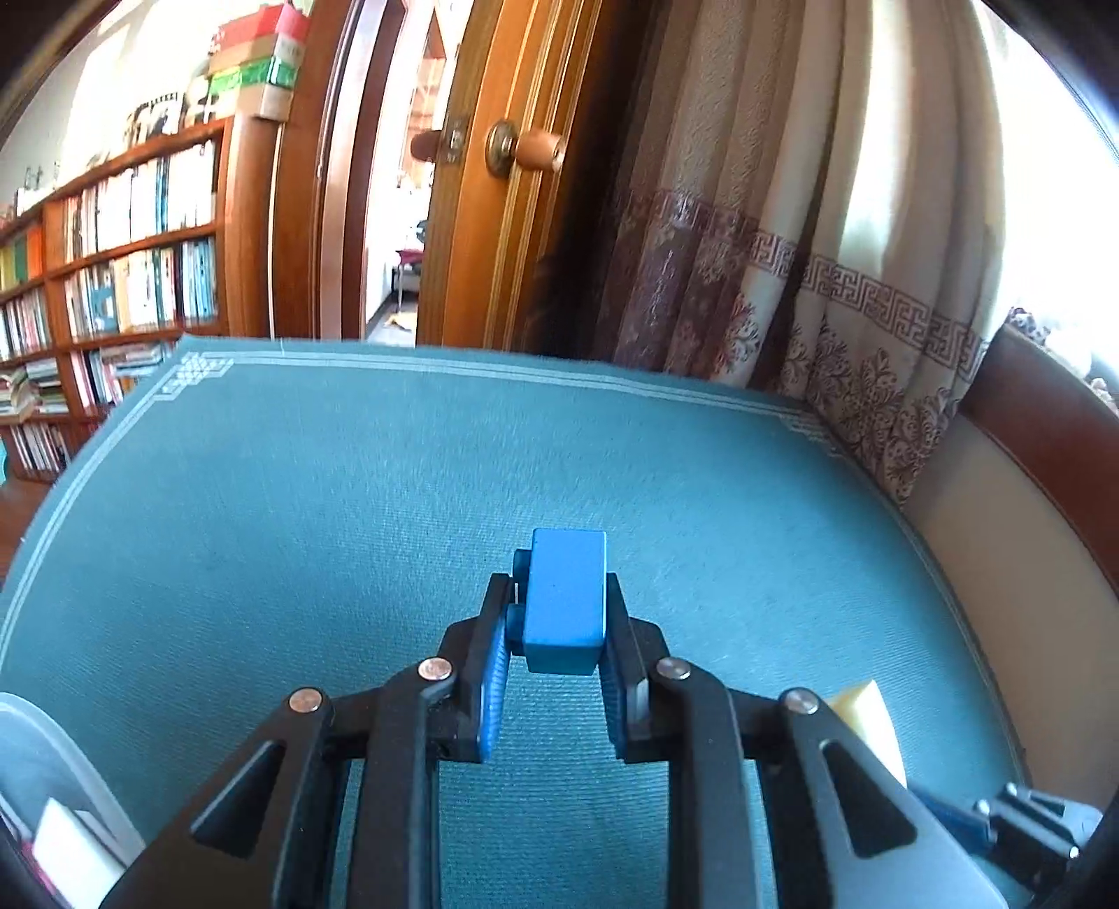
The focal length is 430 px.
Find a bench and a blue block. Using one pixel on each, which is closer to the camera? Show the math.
Bench: at (349, 489), depth ~ 23.2 cm
Blue block: at (563, 600), depth ~ 9.5 cm
Compare the depths: 9.5 < 23.2
Answer: blue block
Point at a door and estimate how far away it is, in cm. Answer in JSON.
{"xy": [483, 231], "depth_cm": 44.0}
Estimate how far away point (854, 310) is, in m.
0.381
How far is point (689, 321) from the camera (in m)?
0.529
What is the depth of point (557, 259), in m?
0.714
